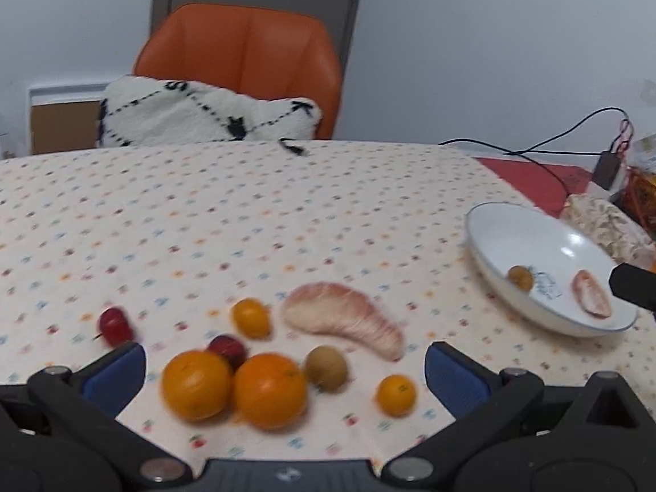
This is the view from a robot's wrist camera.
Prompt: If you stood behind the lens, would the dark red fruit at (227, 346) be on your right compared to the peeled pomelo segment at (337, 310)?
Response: No.

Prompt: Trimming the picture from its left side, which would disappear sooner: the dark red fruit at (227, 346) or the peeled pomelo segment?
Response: The dark red fruit.

